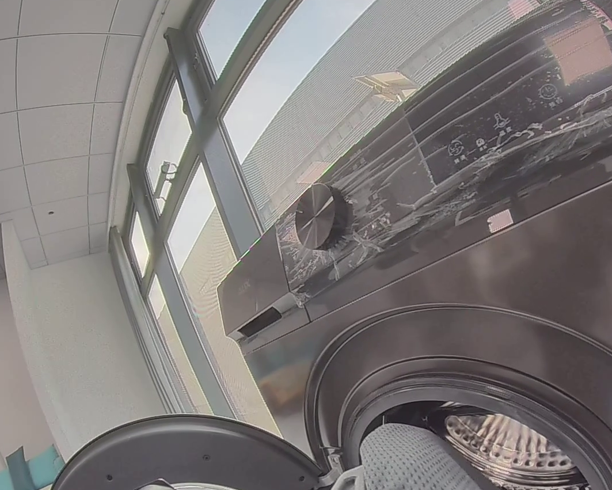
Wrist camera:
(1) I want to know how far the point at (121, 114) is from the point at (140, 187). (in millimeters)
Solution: 798 millimeters
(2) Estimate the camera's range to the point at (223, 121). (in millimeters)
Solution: 1787 millimeters
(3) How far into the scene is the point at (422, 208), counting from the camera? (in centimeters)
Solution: 20 centimeters
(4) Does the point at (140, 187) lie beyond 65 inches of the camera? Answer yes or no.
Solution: Yes
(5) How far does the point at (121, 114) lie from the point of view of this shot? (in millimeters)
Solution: 2349 millimeters
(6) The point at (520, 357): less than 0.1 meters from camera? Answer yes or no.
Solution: No
